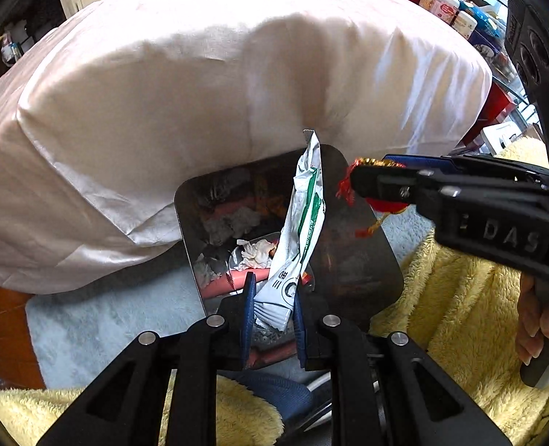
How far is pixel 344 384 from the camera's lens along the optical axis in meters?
0.047

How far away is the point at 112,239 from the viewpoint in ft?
0.718

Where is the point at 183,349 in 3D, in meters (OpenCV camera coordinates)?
(-0.029, 0.041, 0.060)

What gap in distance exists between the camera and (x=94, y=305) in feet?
1.142

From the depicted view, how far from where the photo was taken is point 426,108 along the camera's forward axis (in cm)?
21.2

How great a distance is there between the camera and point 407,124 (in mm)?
231

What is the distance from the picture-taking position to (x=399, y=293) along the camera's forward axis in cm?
19.9

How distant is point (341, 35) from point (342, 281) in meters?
0.213

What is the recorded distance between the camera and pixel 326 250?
8.45 inches

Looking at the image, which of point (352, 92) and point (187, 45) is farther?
point (352, 92)

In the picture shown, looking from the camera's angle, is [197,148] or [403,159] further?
[197,148]

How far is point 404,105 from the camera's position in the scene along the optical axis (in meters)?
0.200

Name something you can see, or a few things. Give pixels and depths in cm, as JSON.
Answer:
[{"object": "white-and-green wrapper", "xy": [303, 220], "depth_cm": 11.9}, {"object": "metal bin", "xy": [365, 242], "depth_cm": 21.9}]

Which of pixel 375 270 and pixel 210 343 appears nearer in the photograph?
pixel 210 343

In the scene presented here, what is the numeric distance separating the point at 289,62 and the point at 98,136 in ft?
0.486

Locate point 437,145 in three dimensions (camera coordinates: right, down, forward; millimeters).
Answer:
(281, -134, 295)

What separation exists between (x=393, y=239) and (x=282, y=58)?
0.475 meters

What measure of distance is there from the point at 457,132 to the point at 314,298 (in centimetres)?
39.8
